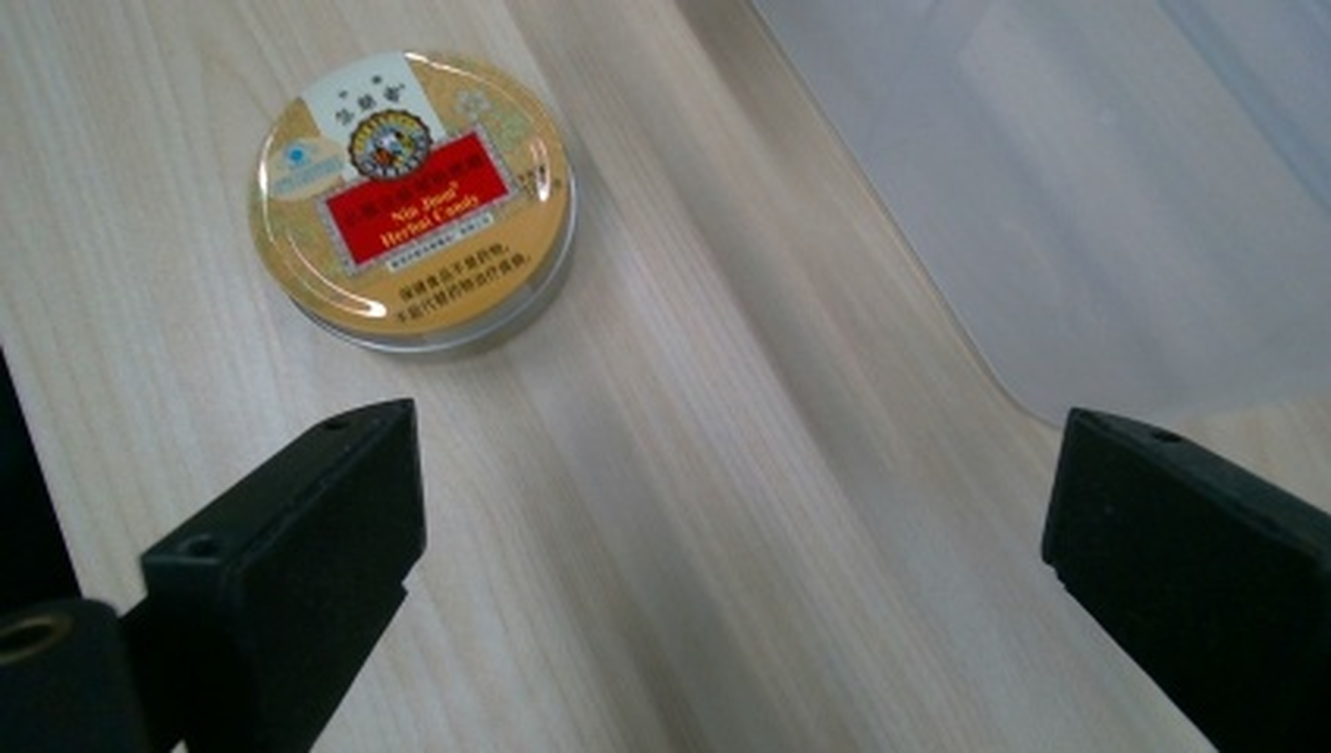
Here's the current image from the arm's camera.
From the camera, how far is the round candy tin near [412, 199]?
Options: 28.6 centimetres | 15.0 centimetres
15.0 centimetres
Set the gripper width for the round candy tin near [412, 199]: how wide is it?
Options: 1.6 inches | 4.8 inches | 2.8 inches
2.8 inches
